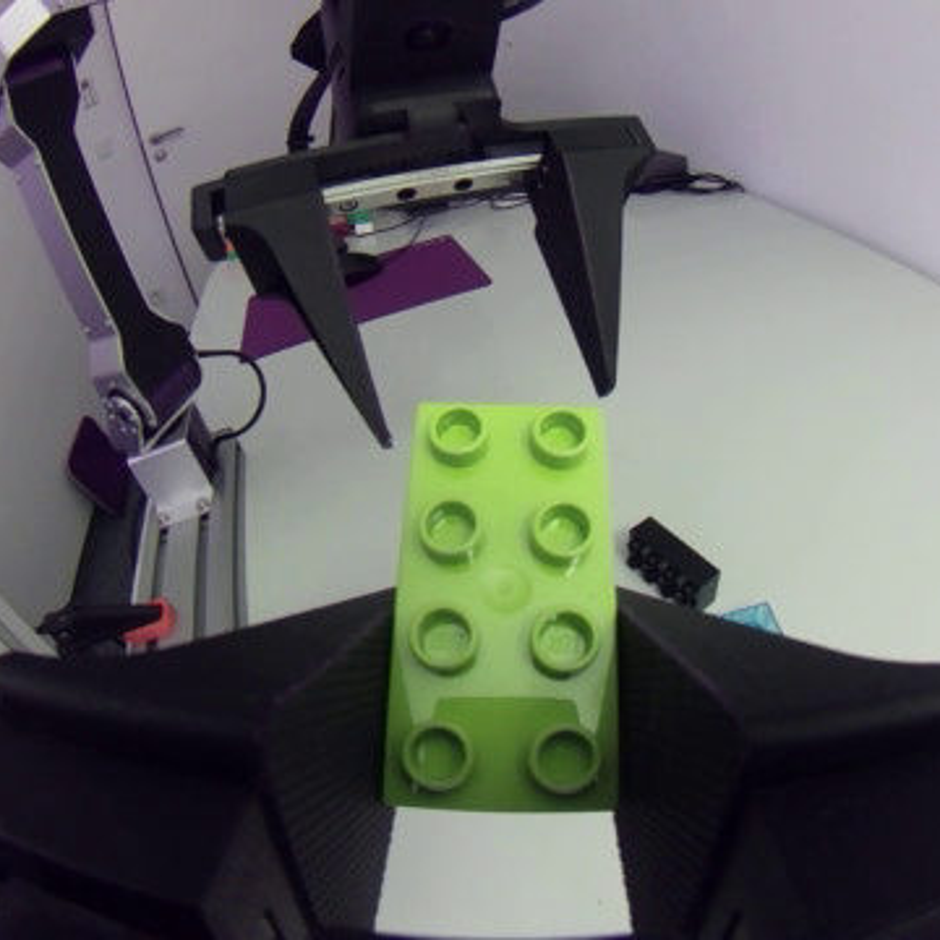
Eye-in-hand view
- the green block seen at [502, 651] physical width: 3 cm.
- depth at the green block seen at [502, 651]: 8 cm.
